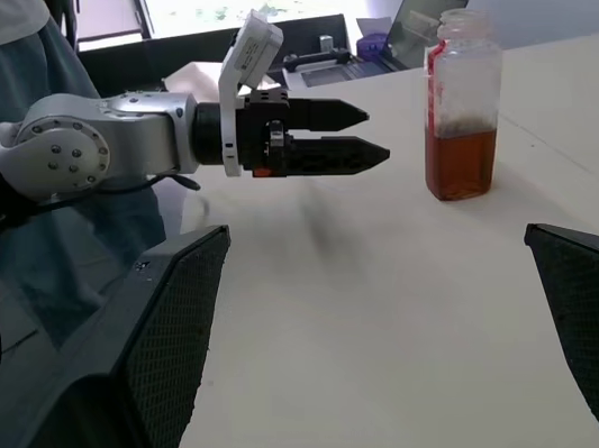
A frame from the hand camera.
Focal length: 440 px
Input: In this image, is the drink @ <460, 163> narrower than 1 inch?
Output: no
